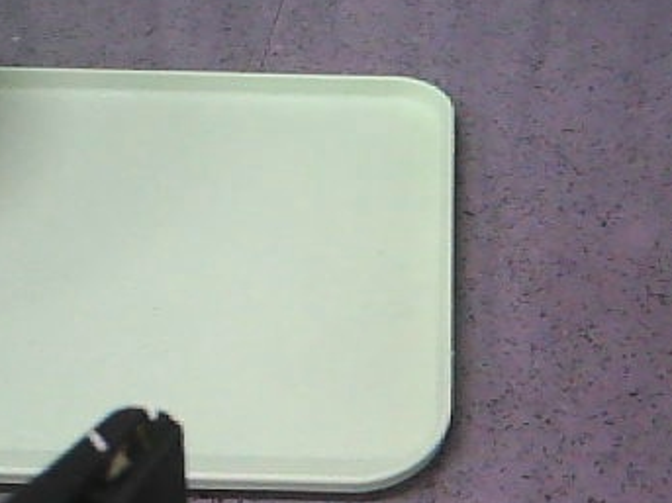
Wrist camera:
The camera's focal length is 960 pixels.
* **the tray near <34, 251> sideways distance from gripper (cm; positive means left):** 17
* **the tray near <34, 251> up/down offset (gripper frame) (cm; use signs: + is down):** 10
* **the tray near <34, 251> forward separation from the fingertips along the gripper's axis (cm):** 30
